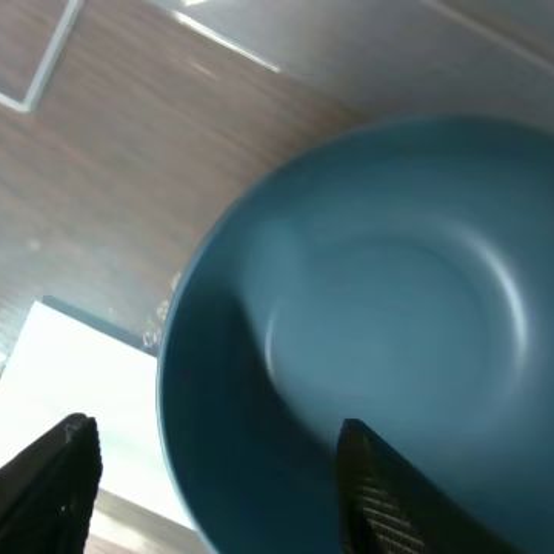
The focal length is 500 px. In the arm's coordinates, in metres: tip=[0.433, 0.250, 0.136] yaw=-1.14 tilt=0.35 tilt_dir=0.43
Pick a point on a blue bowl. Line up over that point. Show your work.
Blue bowl: pixel (442, 287)
Going straight down, the gripper lands at: (211, 355)
Error right in the image ≈ 0.092 m
Error up in the image ≈ 0.023 m
Image right, in the arm's axes = (cos(yaw), sin(yaw)) = (cos(-1.14), sin(-1.14)) = (0.418, -0.909)
Image up, in the arm's axes = (-sin(yaw), cos(yaw)) = (0.909, 0.418)
Move = error right × image right + error up × image up = 0.092 × (0.418, -0.909) + 0.023 × (0.909, 0.418) = (0.059, -0.074) m
Goal = tip + move = (0.433, 0.250) + (0.059, -0.074) = (0.492, 0.176) m
Distance to move = √(0.059² + (-0.074)²) = 0.095 m
Lined up before the move (within 0.02 m)? 0.095 ≥ 0.02, so no
